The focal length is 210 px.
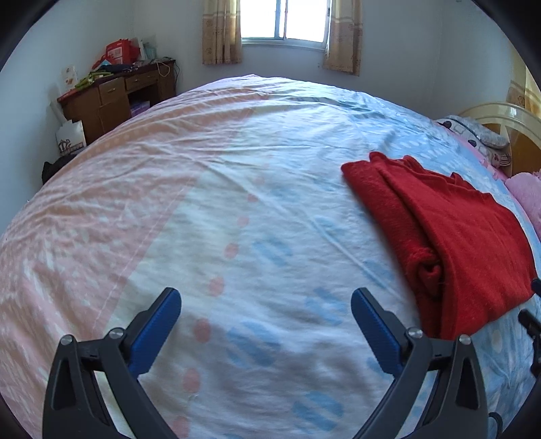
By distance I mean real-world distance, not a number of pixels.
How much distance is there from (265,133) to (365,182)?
18.9cm

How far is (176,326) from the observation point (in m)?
0.106

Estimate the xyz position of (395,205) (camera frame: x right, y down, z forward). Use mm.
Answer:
(121, -24, 163)

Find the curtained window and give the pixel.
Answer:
[284,20]

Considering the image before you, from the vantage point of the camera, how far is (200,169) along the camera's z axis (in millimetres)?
224

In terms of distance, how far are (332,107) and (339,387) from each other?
0.618 meters

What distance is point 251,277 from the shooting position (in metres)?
0.137

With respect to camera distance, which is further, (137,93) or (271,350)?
(137,93)

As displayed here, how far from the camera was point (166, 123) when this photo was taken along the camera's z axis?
0.300 metres

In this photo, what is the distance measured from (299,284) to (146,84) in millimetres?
2041

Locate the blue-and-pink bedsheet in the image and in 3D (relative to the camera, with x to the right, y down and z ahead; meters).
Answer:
(236, 202), at (-0.026, -0.026, 0.189)

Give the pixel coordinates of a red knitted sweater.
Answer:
[463, 232]

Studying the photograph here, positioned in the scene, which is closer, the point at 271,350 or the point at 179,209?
the point at 271,350

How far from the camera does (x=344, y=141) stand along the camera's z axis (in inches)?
12.41

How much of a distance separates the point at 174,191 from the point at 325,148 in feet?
0.740

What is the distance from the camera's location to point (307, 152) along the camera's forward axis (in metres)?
0.272

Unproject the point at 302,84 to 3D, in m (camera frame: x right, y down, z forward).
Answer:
(0.196, -0.746, 0.848)

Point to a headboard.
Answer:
(500, 124)

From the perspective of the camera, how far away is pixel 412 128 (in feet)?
1.668

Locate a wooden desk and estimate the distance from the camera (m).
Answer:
(114, 94), 0.962 m

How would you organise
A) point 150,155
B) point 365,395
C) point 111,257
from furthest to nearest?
1. point 150,155
2. point 111,257
3. point 365,395

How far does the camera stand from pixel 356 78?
1425 millimetres
